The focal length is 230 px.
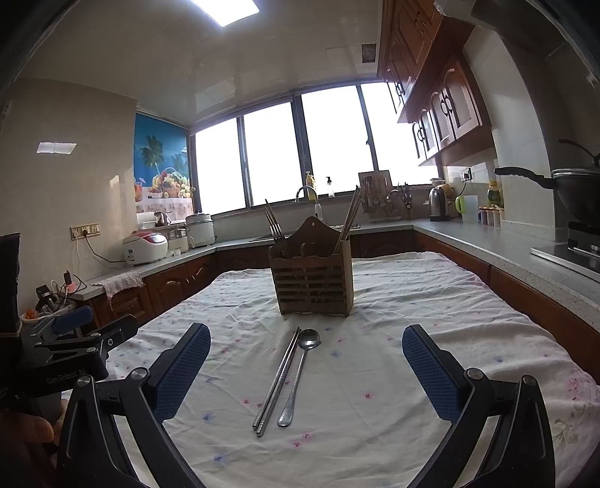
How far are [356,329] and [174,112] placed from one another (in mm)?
2679

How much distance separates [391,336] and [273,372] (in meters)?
0.178

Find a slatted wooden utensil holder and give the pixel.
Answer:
(312, 278)

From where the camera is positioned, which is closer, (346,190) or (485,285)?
(485,285)

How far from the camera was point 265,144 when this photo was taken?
221.3 centimetres

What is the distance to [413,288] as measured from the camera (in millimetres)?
481

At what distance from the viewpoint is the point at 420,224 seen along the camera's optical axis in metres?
1.276

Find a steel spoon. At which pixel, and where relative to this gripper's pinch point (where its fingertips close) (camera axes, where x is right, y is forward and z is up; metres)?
(300, 372), offset (-0.006, 0.141, -0.110)

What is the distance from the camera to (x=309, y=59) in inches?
56.91

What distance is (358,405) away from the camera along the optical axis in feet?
0.646

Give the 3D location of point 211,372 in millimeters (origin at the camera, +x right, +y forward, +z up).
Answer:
(-133, 281, -163)

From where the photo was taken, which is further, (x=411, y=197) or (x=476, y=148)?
(x=411, y=197)

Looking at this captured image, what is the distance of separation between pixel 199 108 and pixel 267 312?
8.303 ft

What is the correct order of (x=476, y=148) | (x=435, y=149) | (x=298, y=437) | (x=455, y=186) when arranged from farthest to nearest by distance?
(x=455, y=186) → (x=435, y=149) → (x=476, y=148) → (x=298, y=437)

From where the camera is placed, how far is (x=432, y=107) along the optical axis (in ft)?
3.637

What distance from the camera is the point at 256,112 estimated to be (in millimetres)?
2153

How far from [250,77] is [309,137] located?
862 mm

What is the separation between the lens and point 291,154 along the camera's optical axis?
2.171 metres

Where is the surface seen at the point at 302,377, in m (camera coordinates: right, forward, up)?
(-0.003, 0.260, -0.149)
